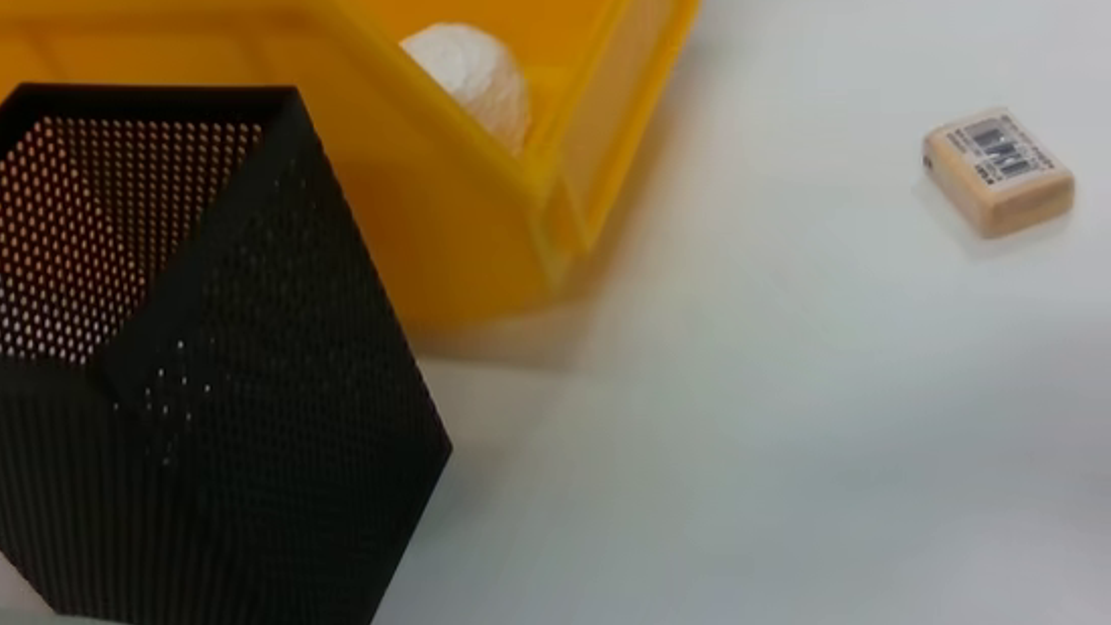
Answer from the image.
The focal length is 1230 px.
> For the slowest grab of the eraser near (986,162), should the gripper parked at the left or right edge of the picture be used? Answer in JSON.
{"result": "left"}
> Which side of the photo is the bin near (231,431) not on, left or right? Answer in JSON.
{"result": "right"}
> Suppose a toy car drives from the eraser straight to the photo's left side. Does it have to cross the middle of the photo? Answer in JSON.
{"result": "yes"}
